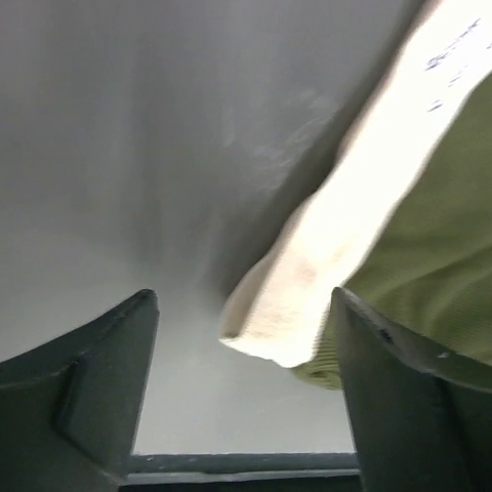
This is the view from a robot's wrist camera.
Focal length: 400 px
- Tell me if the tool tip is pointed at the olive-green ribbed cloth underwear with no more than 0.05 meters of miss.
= no
